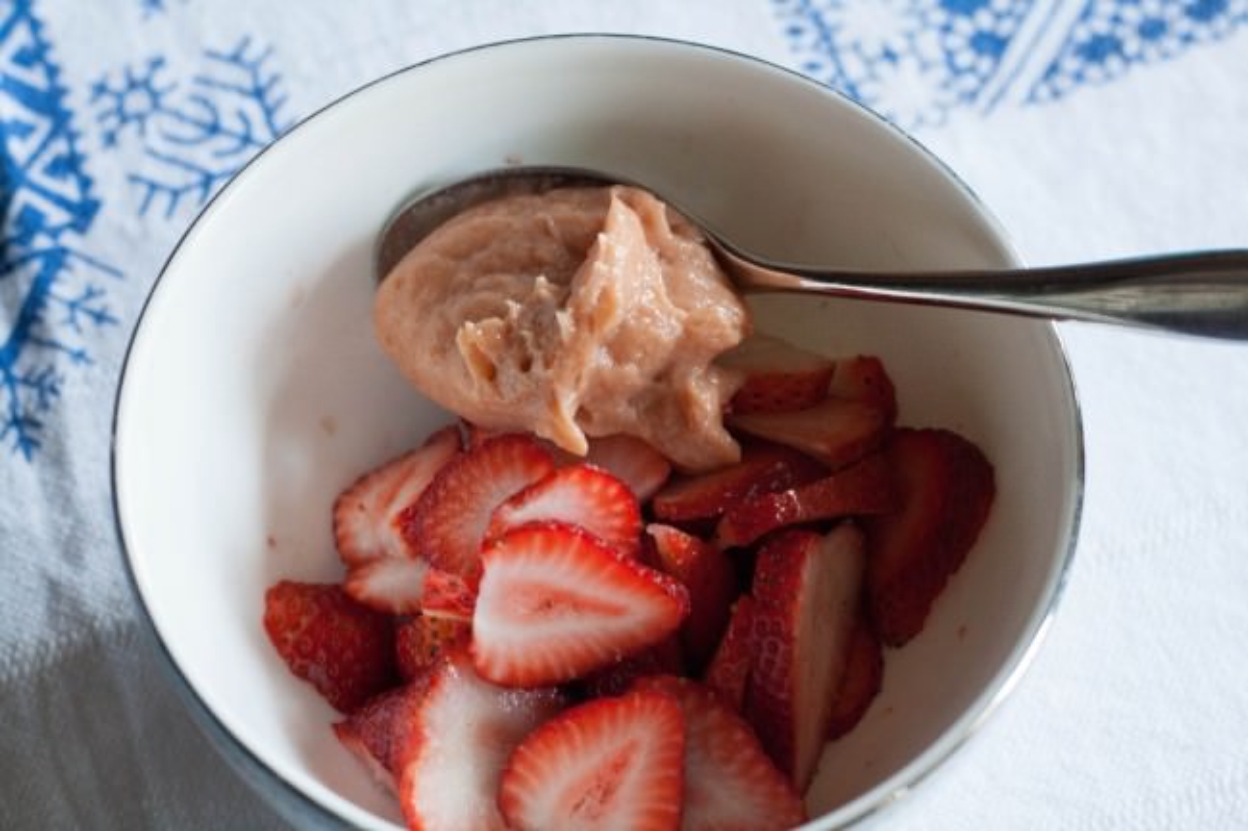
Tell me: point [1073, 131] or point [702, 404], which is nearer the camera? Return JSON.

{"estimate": "point [702, 404]"}

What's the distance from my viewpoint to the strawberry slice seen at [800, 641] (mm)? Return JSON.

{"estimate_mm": 301}

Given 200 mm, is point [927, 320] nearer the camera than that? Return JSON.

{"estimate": false}

